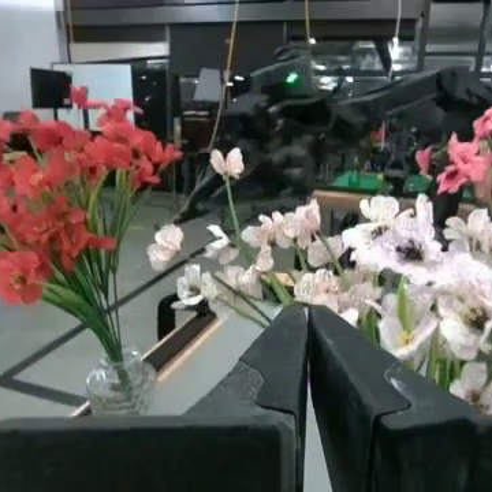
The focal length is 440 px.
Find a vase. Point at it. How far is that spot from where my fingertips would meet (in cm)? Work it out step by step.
Where the fingertips would meet: pixel (306, 327), depth ≈ 11.0 cm
Vase: pixel (119, 383), depth ≈ 46.1 cm
Ahead = object depth - fingertip depth = 46.1 - 11.0 = 35.1 cm
Right of the fingertips ≈ -16.2 cm
Down from the fingertips ≈ 12.0 cm
Straight-line distance = sqrt(ahead^2 + right^2 + down^2) = sqrt(35.1^2 + (-16.2)^2 + 12.0^2) = 40.5 cm
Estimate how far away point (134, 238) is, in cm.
425.6
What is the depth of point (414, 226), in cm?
20.2
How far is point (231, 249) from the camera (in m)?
0.294
